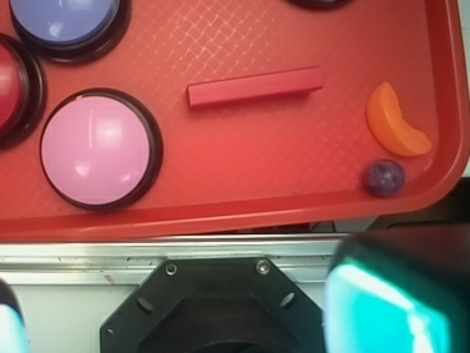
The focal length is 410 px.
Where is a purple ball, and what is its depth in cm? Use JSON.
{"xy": [385, 176], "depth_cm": 28.1}
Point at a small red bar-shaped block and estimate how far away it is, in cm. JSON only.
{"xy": [254, 87], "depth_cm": 27.2}
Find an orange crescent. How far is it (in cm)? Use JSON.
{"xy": [395, 122], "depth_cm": 29.0}
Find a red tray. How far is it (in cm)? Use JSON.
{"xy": [215, 185], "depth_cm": 29.8}
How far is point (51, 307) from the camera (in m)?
0.286
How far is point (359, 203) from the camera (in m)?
0.287
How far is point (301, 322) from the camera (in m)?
0.258
